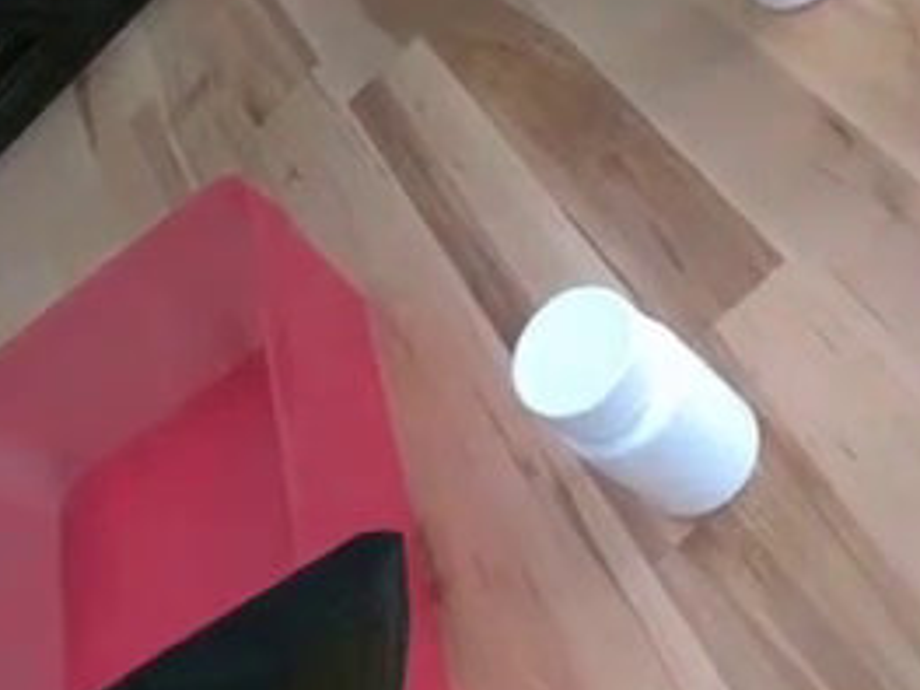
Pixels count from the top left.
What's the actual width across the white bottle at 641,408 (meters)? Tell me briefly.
Roughly 0.04 metres.
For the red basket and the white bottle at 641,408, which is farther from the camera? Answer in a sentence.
The more distant is the red basket.
